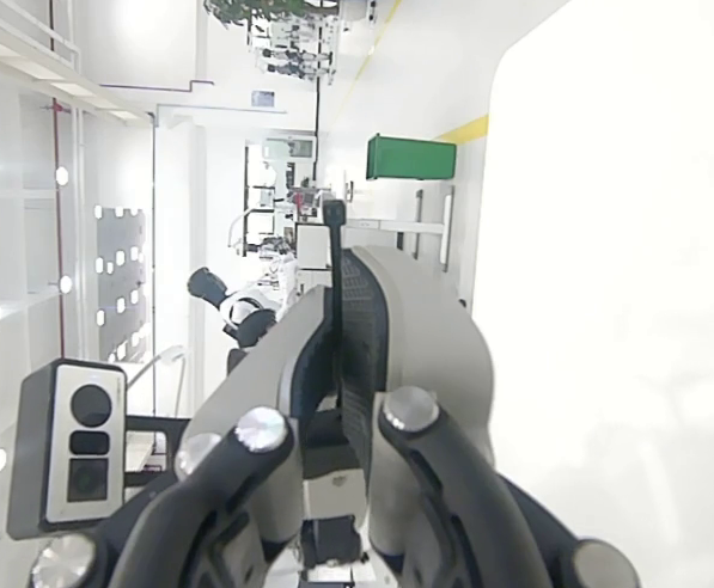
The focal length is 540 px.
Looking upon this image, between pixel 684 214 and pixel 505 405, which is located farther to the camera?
pixel 505 405

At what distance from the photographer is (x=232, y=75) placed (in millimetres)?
6698

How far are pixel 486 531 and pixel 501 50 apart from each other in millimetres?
2598

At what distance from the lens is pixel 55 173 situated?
6.43m

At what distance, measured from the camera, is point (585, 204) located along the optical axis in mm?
489

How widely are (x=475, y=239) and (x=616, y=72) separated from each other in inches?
85.20

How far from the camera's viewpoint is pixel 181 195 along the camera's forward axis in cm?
691.6

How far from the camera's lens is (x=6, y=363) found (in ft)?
18.16

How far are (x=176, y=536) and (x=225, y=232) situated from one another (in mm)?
7235

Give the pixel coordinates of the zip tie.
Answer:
(335, 231)

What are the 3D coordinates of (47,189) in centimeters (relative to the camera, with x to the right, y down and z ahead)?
(-378.4, -128.3, 625.6)

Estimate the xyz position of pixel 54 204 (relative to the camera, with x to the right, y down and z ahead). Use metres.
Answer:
(-3.790, -1.122, 6.423)

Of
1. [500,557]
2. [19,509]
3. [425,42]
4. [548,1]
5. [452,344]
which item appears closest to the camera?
[500,557]

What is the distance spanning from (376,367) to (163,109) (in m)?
7.54

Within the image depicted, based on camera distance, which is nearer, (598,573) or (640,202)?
(598,573)

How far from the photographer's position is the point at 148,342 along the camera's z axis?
7063 millimetres

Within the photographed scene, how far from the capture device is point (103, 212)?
6.79 meters

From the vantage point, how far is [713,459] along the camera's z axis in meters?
0.34
